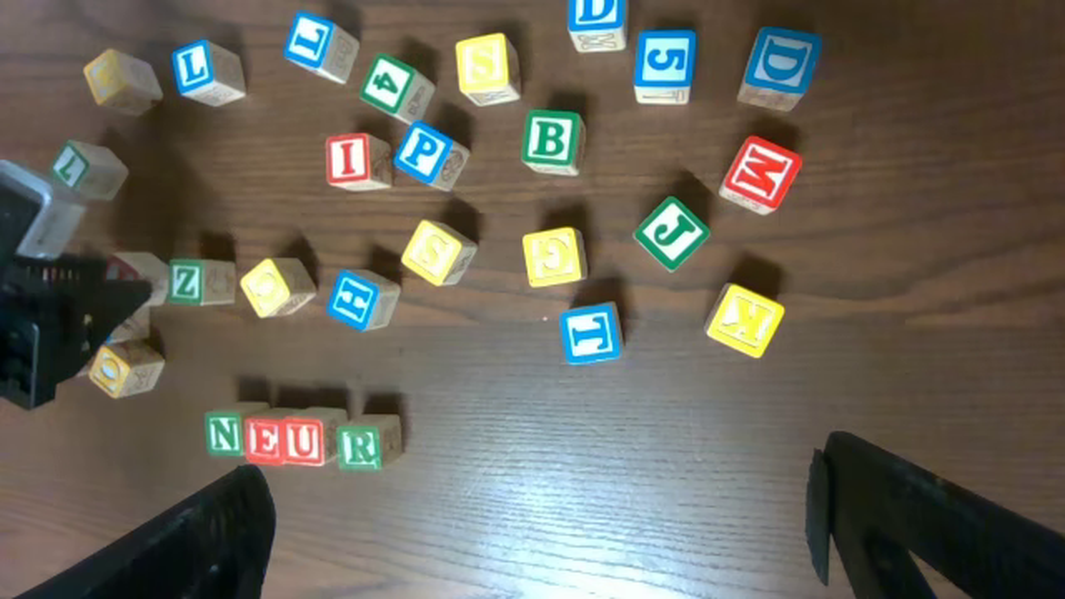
Put a dot at the midpoint of the yellow-faced cube seen at (556, 265) and the block seen at (767, 165): is the yellow-faced cube seen at (556, 265) to the dot's right or left?
Left

Once the picture is given a quarter turn to the right, is the yellow-faced cube seen at (556, 265) positioned lower or higher than the block seen at (767, 165)?
Higher

To slide the wooden cube seen at (123, 84) toward the centre of the photo, which side of it should you push on, right or left?
Left

